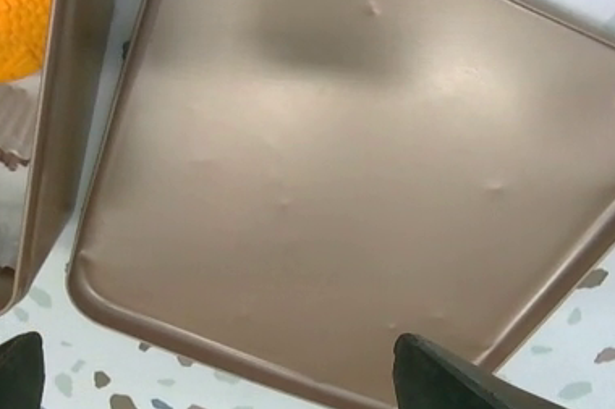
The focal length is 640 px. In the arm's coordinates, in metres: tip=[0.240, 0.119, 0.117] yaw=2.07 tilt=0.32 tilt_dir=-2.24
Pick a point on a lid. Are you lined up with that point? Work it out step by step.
Lid: at (363, 149)
Spot straight below the gripper: (258, 160)
Offset right in the picture ≈ 0.039 m
Offset up in the picture ≈ 0.006 m
Picture right, in the arm's axes = (cos(yaw), sin(yaw)) = (cos(2.07), sin(2.07)) = (-0.479, 0.878)
Picture up, in the arm's axes = (-sin(yaw), cos(yaw)) = (-0.878, -0.479)
Move = offset right * picture right + offset up * picture up = 0.039 * (-0.479, 0.878) + 0.006 * (-0.878, -0.479) = (-0.024, 0.031) m
New position = tip + move = (0.240, 0.119) + (-0.024, 0.031) = (0.216, 0.150) m
Length of the move = sqrt((-0.024)^2 + 0.031^2) = 0.039 m
Lined up (within 0.02 m)? 0.039 >= 0.02, so no
